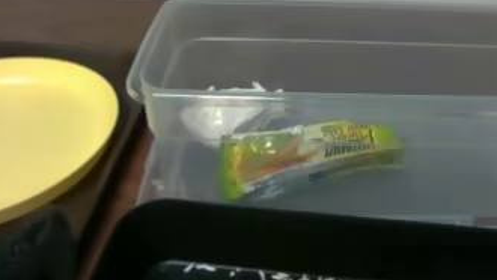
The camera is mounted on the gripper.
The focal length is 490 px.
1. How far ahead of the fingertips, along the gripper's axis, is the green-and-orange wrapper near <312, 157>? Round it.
0.19 metres
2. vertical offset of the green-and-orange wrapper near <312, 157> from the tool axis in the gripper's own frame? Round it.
Down 0.11 metres
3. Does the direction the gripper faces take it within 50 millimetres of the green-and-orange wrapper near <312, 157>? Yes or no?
No
